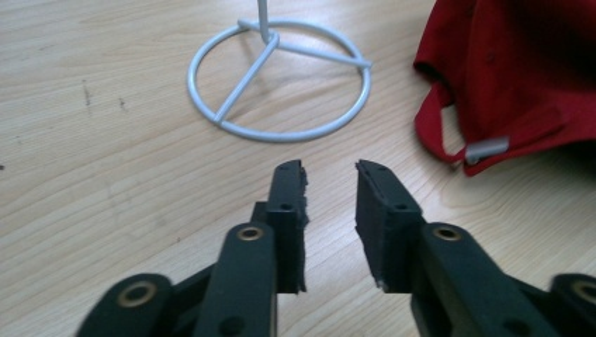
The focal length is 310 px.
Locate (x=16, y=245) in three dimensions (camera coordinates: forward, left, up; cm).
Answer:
(15.6, 14.5, -3.9)

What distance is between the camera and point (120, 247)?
156 mm

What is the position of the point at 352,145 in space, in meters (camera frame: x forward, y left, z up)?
(0.198, -0.035, 0.015)

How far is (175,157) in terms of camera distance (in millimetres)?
189

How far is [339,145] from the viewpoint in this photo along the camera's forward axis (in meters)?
0.20

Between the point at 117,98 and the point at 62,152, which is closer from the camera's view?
the point at 62,152

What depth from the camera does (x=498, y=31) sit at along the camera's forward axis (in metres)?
0.18

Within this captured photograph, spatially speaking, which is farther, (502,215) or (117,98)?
(117,98)

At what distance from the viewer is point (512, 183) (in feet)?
0.61

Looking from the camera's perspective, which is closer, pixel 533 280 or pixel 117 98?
pixel 533 280

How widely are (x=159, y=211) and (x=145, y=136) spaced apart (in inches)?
2.24

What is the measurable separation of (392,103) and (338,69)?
0.170ft

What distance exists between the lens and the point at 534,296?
0.06m

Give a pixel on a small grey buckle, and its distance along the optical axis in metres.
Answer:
(487,149), 0.181 metres

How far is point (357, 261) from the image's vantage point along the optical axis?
0.16 metres

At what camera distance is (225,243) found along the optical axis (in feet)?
0.22

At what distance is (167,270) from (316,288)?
74 millimetres

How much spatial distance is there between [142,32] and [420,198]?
25.8 cm
